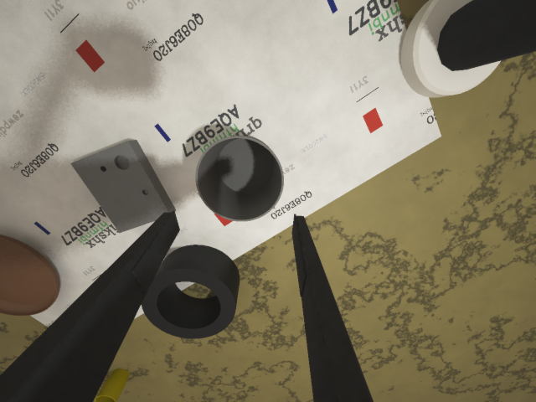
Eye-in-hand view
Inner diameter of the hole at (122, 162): 0.6 in
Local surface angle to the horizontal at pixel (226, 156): 0 degrees
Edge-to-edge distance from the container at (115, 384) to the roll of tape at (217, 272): 7.6 in
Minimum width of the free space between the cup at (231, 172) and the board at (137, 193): 2.6 in
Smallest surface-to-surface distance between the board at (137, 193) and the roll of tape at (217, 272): 2.0 in
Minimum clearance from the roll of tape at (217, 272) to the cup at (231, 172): 3.3 in
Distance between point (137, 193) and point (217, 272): 5.0 in
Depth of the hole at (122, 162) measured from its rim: 0.2 in
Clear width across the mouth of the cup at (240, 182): 2.8 in
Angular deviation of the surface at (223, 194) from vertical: 3 degrees
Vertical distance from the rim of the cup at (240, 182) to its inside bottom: 2.6 in
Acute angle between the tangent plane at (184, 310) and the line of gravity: 0 degrees
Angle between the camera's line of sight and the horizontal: 69 degrees
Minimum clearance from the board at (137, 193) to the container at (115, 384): 11.3 in
